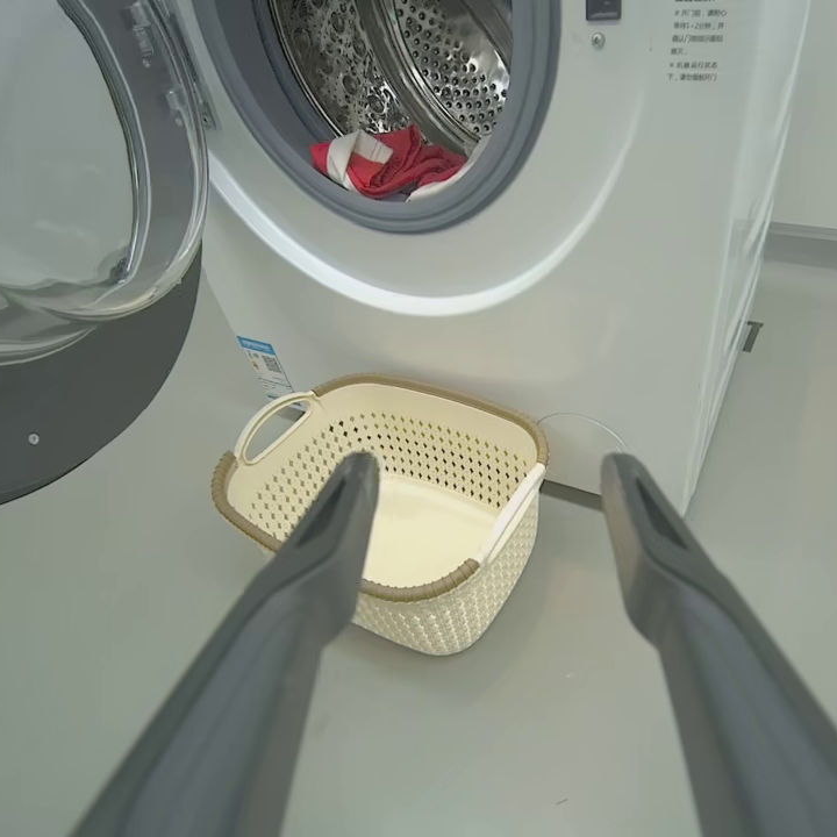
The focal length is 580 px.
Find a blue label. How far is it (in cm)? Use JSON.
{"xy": [264, 353], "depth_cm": 72.7}
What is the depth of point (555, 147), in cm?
41.6
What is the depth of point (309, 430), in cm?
61.9
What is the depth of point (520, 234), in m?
0.474
